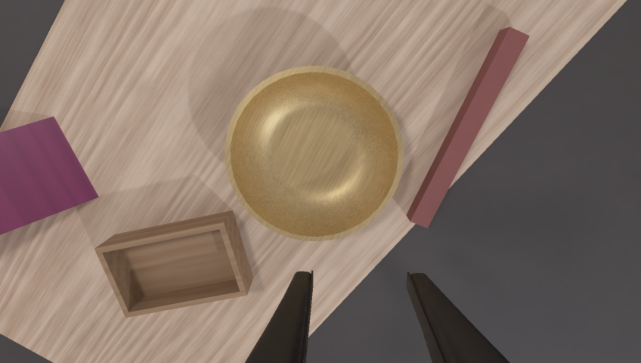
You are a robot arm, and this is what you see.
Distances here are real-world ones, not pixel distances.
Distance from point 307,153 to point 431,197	8 centimeters
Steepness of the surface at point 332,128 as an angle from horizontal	0°
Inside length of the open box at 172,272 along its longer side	7 centimeters
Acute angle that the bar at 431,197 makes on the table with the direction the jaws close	68°
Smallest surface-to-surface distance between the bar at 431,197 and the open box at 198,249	11 centimeters
